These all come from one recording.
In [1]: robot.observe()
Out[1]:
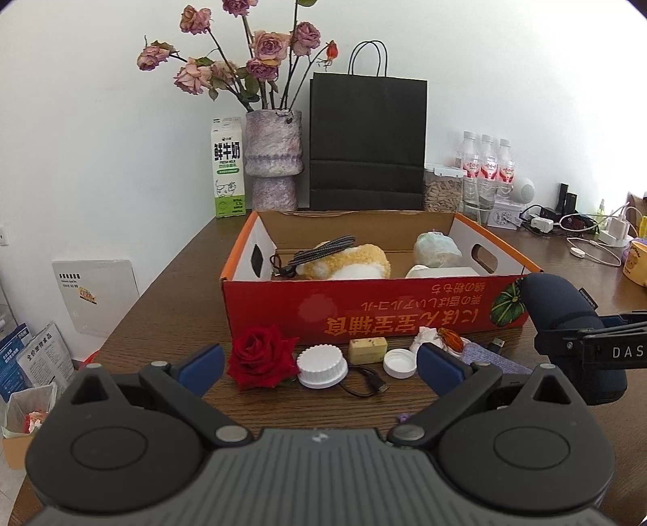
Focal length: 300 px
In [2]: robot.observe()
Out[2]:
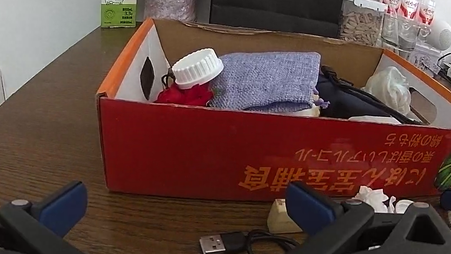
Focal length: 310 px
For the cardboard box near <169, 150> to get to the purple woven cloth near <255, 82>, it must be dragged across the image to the right.
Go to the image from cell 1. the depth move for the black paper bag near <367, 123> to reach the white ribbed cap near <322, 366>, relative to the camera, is closer
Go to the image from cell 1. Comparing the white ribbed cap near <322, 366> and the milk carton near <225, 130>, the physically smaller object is the white ribbed cap.
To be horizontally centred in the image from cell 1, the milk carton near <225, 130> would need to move right.
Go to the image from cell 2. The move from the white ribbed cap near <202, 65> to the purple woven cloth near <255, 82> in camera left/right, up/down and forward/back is 1.6 inches to the right, 0.5 inches down and 0.0 inches back.
